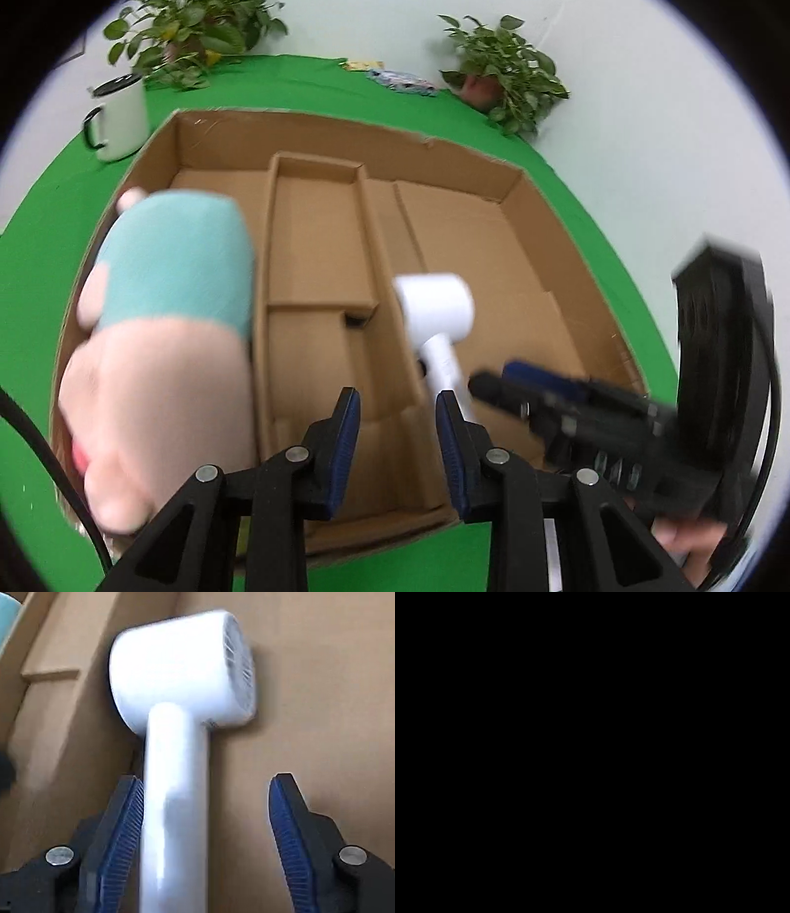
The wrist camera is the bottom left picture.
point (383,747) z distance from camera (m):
0.163
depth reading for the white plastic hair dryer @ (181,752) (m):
0.174
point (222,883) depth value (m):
0.174
